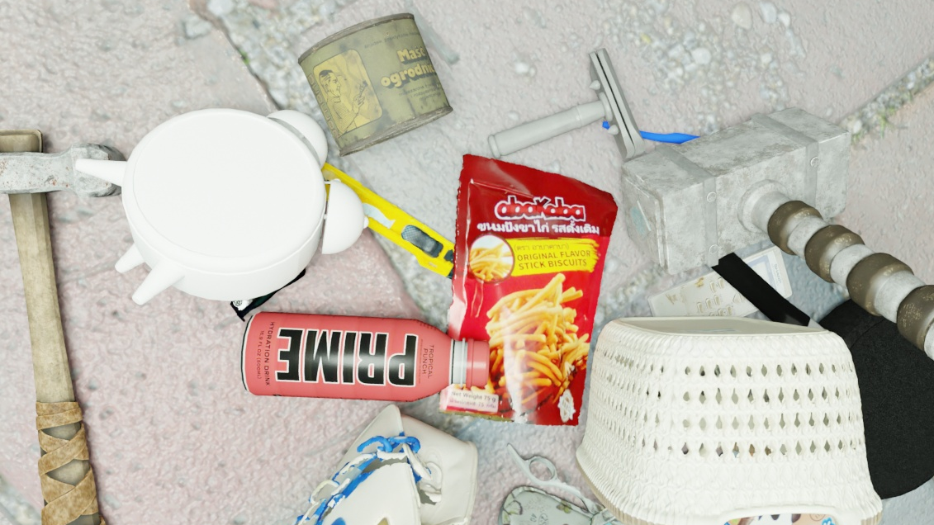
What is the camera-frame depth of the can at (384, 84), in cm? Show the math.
Edges: (318, 104), (430, 58)
Real size across the line of sight ≈ 8.8 cm
Size in pixels = √((430 − 318)² + (104 − 58)²) = 121 px
Focal length ≈ 760 px
Distance = focal length × real size / size in pixels = 760 × 8.8 / 121 = 55.3 cm
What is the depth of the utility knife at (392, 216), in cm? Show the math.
Edges: (323, 175), (453, 265)
Real size across the line of sight ≈ 12.5 cm
Size in pixels = √((453 − 323)² + (265 − 175)²) = 158 px
Distance = focal length × real size / size in pixels = 760 × 12.5 / 158 = 60.1 cm
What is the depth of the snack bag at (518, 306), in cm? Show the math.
Edges: (542, 170), (508, 419)
Real size across the line of sight ≈ 20.7 cm
Size in pixels = √((542 − 508)² + (419 − 170)²) = 251 px
Distance = focal length × real size / size in pixels = 760 × 20.7 / 251 = 62.7 cm
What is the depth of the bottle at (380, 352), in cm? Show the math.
Edges: (240, 352), (487, 364)
Real size across the line of sight ≈ 18.5 cm
Size in pixels = √((487 − 240)² + (364 − 352)²) = 247 px
Distance = focal length × real size / size in pixels = 760 × 18.5 / 247 = 56.9 cm
